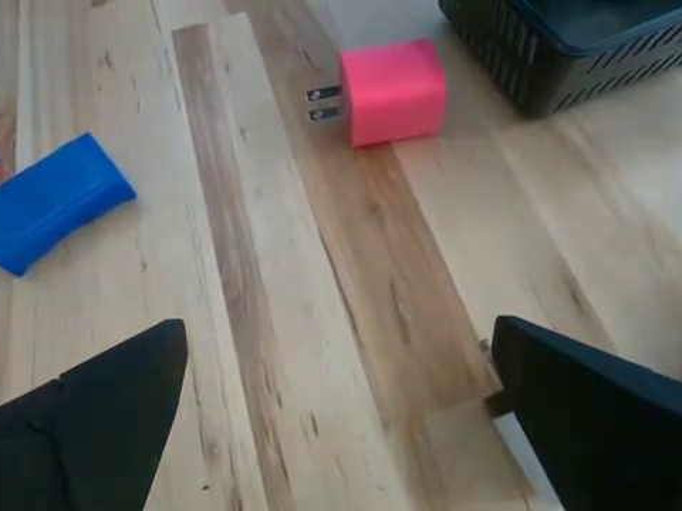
Identify whichever of the spot at pixel column 279, row 383 and the spot at pixel column 321, row 193 lies farther from the camera. Reply in plain English.
Answer: The spot at pixel column 321, row 193 is the farther one.
Using depth, how far is the spot at pixel column 321, row 193 from the spot at pixel column 456, row 395? Reply in plain English.
Answer: About 9.8 cm apart.
Taking 6 cm as the threshold, is the spot at pixel column 263, row 446 beyond it from the camera?
Answer: yes
Is the spot at pixel column 442, row 303 further away from the camera than the spot at pixel column 216, row 488?
Answer: yes
camera to the spot at pixel column 456, row 395 distance pls
Reply in plain English.
Answer: Roughly 16.5 cm from the viewpoint.
If you stretched a string from the spot at pixel column 216, row 488 straight to the spot at pixel column 279, row 383, how long would it be? Reply in plain English.
Answer: Straight line: 4.1 cm.
At what distance from the camera does the spot at pixel column 507, row 435 appear? Reply in plain English.
Answer: I'd estimate 15.9 cm.
